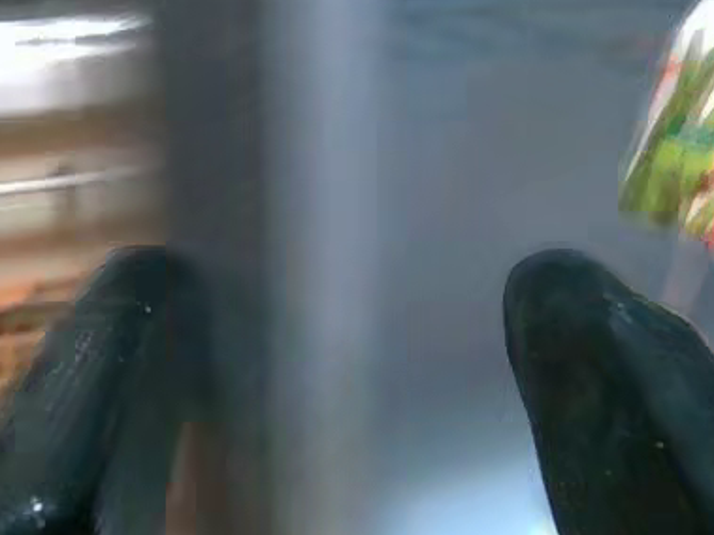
Would you say the surface at (x=16, y=123) or the surface at (x=662, y=432) is farther from the camera? Tell me briefly. Looks like the surface at (x=16, y=123).
The surface at (x=110, y=351) or the surface at (x=2, y=243), which one's closer? Answer in a sentence. The closer one is the surface at (x=110, y=351).
How far into the scene is the surface at (x=68, y=392), counting from the camera? Tell me briefly. Approximately 0.063 metres.
How far off is the surface at (x=42, y=66) from whoever took this picture? Tell me briefly. About 0.478 metres from the camera.
What depth does the camera see the surface at (x=147, y=509) at? Answer in a sentence. I'd estimate 0.073 metres.
